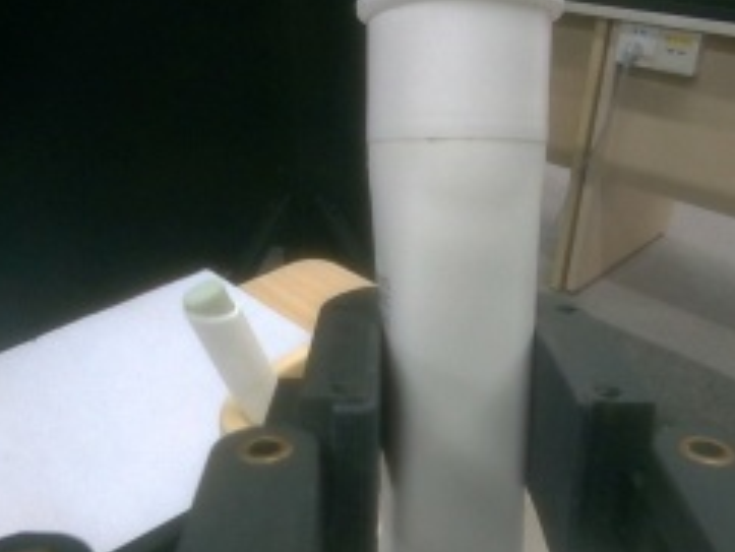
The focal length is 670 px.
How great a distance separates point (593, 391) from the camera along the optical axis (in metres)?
0.070

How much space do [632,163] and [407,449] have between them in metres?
1.591

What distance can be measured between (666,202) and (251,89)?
54.07 inches

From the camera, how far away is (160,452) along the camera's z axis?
31.9 centimetres

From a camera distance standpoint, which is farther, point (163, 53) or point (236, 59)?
point (236, 59)

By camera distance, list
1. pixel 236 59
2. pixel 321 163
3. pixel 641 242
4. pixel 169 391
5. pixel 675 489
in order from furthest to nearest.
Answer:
pixel 641 242 → pixel 321 163 → pixel 236 59 → pixel 169 391 → pixel 675 489

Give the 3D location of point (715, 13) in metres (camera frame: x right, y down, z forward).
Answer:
(0.445, -0.336, 0.843)

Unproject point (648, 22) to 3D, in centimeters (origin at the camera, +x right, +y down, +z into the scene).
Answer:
(57.4, -51.7, 135.1)

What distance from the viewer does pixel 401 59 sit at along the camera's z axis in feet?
0.265

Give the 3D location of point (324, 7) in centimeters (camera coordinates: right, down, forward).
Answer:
(-7.4, -47.2, 118.6)

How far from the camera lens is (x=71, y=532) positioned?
0.914ft

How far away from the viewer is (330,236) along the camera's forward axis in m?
1.377

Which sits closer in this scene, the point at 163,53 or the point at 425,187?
the point at 425,187

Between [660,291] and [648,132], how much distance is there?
1.685 ft

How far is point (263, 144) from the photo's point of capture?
1265 mm

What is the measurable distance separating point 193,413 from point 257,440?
29.1cm

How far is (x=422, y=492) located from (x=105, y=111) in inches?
39.36

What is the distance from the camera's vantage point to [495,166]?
0.262ft

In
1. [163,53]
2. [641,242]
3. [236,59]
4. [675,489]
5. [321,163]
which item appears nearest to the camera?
[675,489]

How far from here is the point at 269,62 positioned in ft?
3.957

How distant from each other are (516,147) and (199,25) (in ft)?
3.563

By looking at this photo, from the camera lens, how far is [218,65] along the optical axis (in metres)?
1.116

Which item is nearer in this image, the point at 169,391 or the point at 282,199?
the point at 169,391
